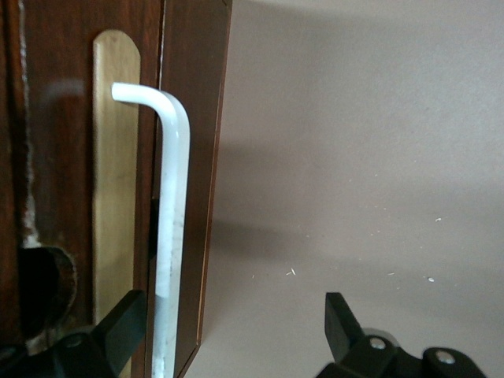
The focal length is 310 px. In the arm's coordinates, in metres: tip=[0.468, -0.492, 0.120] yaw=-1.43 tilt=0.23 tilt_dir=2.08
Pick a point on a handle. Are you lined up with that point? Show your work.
Handle: pixel (168, 108)
Where the gripper would land: (272, 234)
Offset right in the image: about -0.016 m
Offset up in the image: about 0.101 m
Image right, in the arm's axes = (cos(yaw), sin(yaw)) = (cos(-1.43), sin(-1.43)) = (0.140, -0.990)
Image up, in the arm's axes = (-sin(yaw), cos(yaw)) = (0.990, 0.140)
Move = offset right * image right + offset up * image up = -0.016 * (0.140, -0.990) + 0.101 * (0.990, 0.140) = (0.098, 0.030) m
Goal = tip + move = (0.468, -0.492) + (0.098, 0.030) = (0.566, -0.462) m
Length of the move = sqrt(0.098^2 + 0.030^2) = 0.102 m
Lined up (within 0.02 m)? 0.102 >= 0.02, so no
